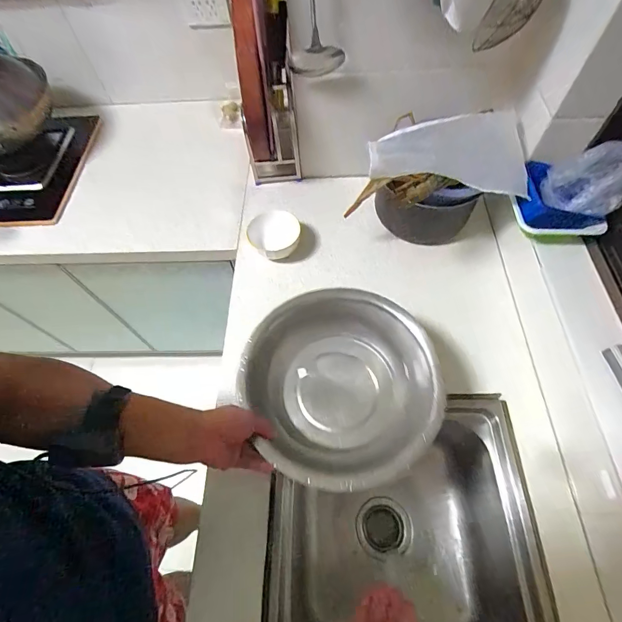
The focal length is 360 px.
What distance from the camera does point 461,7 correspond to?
1.708 ft

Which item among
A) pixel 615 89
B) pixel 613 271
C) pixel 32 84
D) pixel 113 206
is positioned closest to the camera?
pixel 615 89

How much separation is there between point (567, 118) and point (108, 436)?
84.4 cm

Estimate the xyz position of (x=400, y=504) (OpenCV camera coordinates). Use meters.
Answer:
(0.187, 0.407, 0.748)

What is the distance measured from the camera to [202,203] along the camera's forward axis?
4.641 feet

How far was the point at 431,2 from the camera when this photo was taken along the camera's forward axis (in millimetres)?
522

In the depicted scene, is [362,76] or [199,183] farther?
[199,183]

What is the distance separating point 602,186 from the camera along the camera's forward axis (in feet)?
1.965

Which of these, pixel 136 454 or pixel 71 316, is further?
pixel 71 316

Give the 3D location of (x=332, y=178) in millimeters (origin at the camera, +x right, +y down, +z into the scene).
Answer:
(55, -345, 926)

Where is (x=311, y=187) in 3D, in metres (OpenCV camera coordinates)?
(0.001, -0.317, 0.914)

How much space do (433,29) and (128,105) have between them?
983 millimetres

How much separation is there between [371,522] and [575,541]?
0.375 meters

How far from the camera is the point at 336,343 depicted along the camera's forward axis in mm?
643

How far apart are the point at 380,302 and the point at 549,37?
0.530m

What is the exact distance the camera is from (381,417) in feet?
1.940

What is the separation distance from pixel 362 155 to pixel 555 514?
2.809 feet

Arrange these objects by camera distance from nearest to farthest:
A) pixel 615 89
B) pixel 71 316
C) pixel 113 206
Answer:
pixel 615 89 < pixel 71 316 < pixel 113 206

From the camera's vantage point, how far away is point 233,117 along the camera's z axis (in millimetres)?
1044

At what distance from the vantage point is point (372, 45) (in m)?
0.630

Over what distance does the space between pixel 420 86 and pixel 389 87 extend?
59mm

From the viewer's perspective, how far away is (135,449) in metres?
0.423

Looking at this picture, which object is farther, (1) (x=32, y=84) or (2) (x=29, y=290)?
(2) (x=29, y=290)
